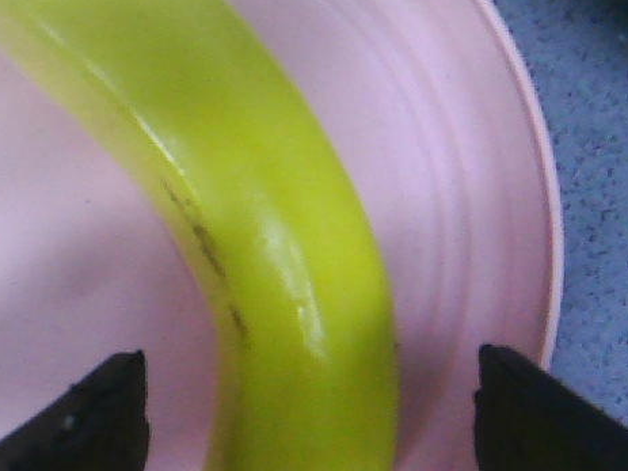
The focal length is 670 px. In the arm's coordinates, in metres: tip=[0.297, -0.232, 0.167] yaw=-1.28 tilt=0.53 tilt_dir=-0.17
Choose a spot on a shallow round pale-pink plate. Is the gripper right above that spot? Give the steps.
Shallow round pale-pink plate: at (29, 265)
Spot straight below the gripper: (307, 427)
Offset right in the image ≈ -0.052 m
Offset up in the image ≈ 0.028 m
Image right, in the arm's axes = (cos(yaw), sin(yaw)) = (cos(-1.28), sin(-1.28)) = (0.287, -0.958)
Image up, in the arm's axes = (-sin(yaw), cos(yaw)) = (0.958, 0.287)
Move = offset right × image right + offset up × image up = -0.052 × (0.287, -0.958) + 0.028 × (0.958, 0.287) = (0.012, 0.058) m
Target = tip + move = (0.297, -0.232) + (0.012, 0.058) = (0.309, -0.174) m
Length of the move = √(0.012² + 0.058²) = 0.059 m
Lined up (within 0.02 m)? 0.059 ≥ 0.02, so no
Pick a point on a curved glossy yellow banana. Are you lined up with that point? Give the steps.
Curved glossy yellow banana: at (113, 22)
Spot straight below the gripper: (307, 427)
Offset right in the image ≈ -0.037 m
Offset up in the image ≈ 0.066 m
Image right, in the arm's axes = (cos(yaw), sin(yaw)) = (cos(-1.28), sin(-1.28)) = (0.287, -0.958)
Image up, in the arm's axes = (-sin(yaw), cos(yaw)) = (0.958, 0.287)
Move = offset right × image right + offset up × image up = -0.037 × (0.287, -0.958) + 0.066 × (0.958, 0.287) = (0.053, 0.054) m
Target = tip + move = (0.297, -0.232) + (0.053, 0.054) = (0.350, -0.178) m
Length of the move = √(0.053² + 0.054²) = 0.076 m
Lined up (within 0.02 m)? 0.076 ≥ 0.02, so no
